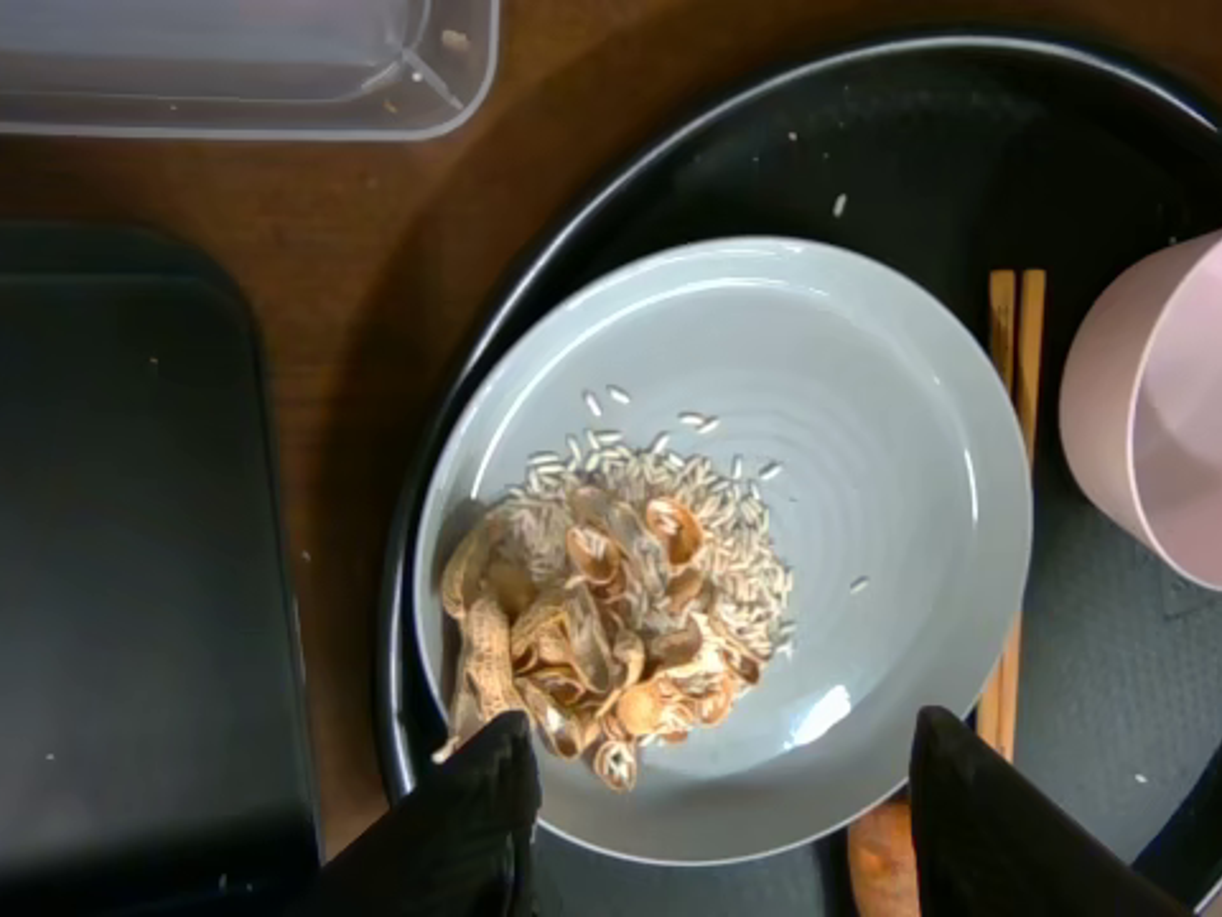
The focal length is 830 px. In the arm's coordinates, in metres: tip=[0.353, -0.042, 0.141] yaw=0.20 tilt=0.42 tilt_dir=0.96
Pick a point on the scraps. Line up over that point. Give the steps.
Scraps: at (591, 625)
Going straight down, the gripper lands at: (570, 498)
Offset right in the image ≈ 0.003 m
Offset up in the image ≈ -0.032 m
Image right, in the arm's axes = (cos(yaw), sin(yaw)) = (cos(0.20), sin(0.20)) = (0.980, 0.199)
Image up, in the arm's axes = (-sin(yaw), cos(yaw)) = (-0.199, 0.980)
Move = offset right · image right + offset up · image up = 0.003 · (0.980, 0.199) + (-0.032) · (-0.199, 0.980) = (0.009, -0.031) m
New position = tip + move = (0.353, -0.042) + (0.009, -0.031) = (0.362, -0.073) m
Distance to move = √(0.009² + (-0.031)²) = 0.032 m
Lined up before moving (within 0.02 m)? 0.032 ≥ 0.02, so no
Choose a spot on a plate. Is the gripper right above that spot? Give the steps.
Plate: at (780, 436)
Going straight down, the gripper lands at: (570, 498)
Offset right in the image ≈ 0.063 m
Offset up in the image ≈ 0.014 m
Image right, in the arm's axes = (cos(yaw), sin(yaw)) = (cos(0.20), sin(0.20)) = (0.980, 0.199)
Image up, in the arm's axes = (-sin(yaw), cos(yaw)) = (-0.199, 0.980)
Move = offset right · image right + offset up · image up = 0.063 · (0.980, 0.199) + 0.014 · (-0.199, 0.980) = (0.059, 0.026) m
New position = tip + move = (0.353, -0.042) + (0.059, 0.026) = (0.412, -0.016) m
Distance to move = √(0.059² + 0.026²) = 0.064 m
Lined up (within 0.02 m)? 0.064 ≥ 0.02, so no
